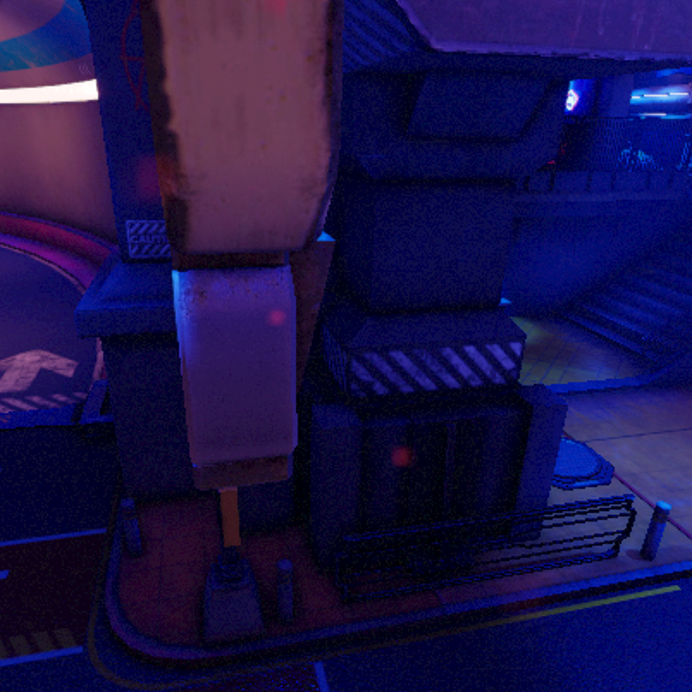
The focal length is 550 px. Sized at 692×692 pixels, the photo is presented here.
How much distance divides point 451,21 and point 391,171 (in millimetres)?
3166

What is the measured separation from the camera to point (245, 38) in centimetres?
77

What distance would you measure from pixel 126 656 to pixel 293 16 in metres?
8.69

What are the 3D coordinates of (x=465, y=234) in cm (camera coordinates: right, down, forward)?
(174, -160, 824)

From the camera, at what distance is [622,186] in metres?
20.9

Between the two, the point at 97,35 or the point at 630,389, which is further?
the point at 630,389

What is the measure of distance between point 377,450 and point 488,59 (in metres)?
5.25

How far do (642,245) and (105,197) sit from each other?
23929mm

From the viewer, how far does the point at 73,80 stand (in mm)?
25664

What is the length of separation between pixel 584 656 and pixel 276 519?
5.19 metres

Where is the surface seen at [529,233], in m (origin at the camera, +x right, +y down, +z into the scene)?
(6.63, -4.03, 20.49)

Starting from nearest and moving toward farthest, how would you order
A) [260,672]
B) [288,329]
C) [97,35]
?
[288,329]
[260,672]
[97,35]

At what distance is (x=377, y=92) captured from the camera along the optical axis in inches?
276

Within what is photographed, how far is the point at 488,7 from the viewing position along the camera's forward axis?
173 inches

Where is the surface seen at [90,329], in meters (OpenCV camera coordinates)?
(-4.07, -0.24, 8.66)

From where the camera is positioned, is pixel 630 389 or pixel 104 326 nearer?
pixel 104 326

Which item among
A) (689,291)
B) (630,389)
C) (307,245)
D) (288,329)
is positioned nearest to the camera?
(307,245)

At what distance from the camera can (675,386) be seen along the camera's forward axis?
16078 millimetres

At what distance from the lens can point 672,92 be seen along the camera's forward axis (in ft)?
99.1

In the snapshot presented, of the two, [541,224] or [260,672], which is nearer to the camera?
[260,672]

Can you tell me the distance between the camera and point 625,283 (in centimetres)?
2150

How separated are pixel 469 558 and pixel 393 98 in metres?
7.02

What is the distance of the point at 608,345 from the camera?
18.9 m
